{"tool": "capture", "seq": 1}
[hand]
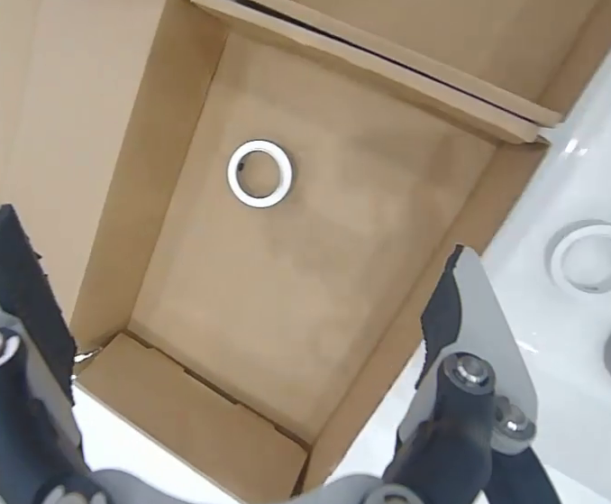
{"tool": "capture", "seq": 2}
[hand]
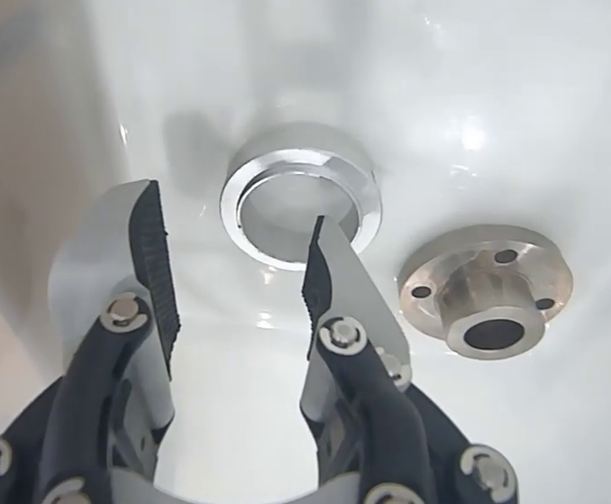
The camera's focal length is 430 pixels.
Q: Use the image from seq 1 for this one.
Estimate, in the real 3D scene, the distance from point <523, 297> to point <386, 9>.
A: 20.9 centimetres
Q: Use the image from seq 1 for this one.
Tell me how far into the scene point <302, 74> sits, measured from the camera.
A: 29.9 centimetres
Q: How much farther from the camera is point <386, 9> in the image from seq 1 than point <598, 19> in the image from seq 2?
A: 17.4 centimetres
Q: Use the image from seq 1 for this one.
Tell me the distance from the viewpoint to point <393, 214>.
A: 31.3 centimetres
